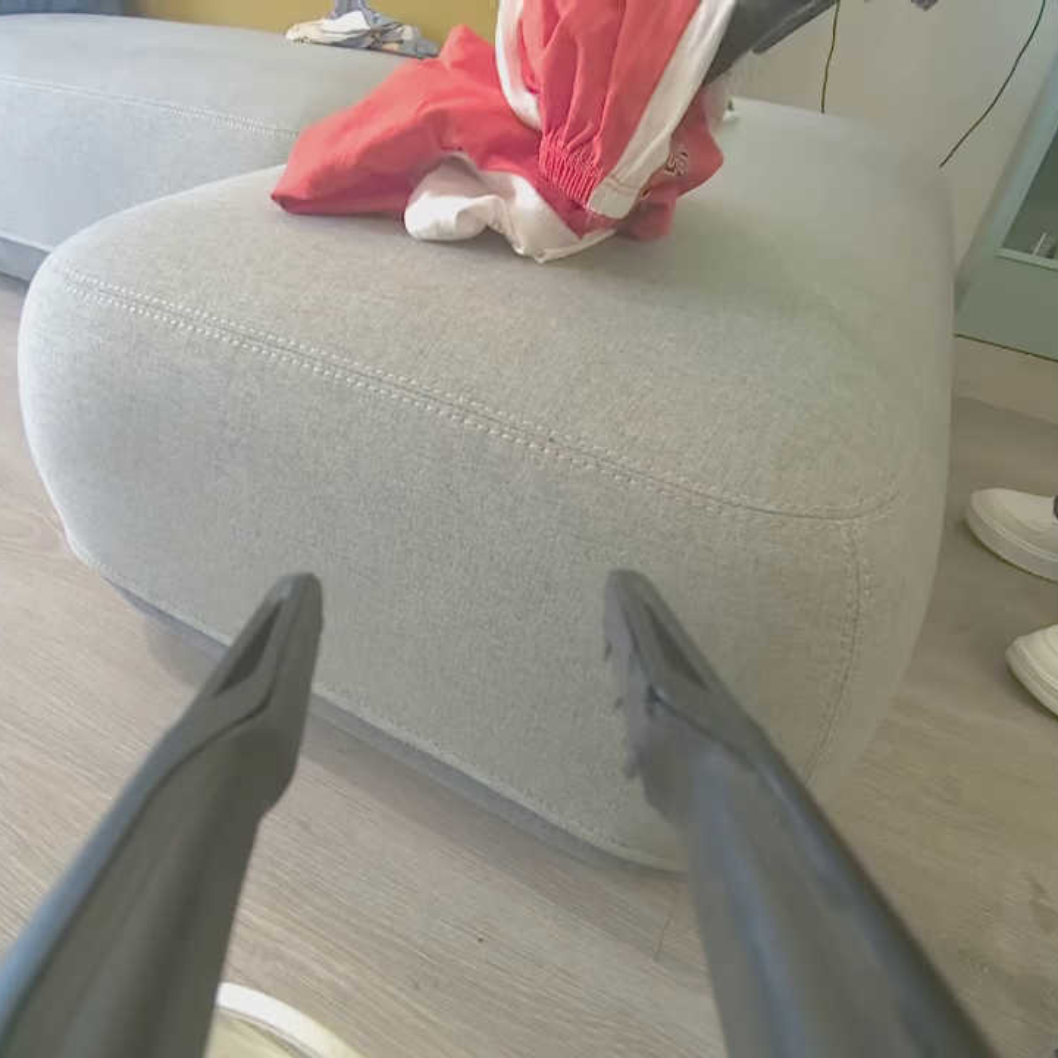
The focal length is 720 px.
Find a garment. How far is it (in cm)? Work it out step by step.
Pixel: (529, 137)
Edges: (306, 130), (711, 130)
Apparent size = 711 − 306 = 405 px
Physical size ≈ 22.8 cm
Distance = focal length × physical size / apparent size = 720 × 22.8 / 405 = 40.5 cm
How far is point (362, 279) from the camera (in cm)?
38.0
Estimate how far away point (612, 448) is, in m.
0.31
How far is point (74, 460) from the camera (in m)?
0.47
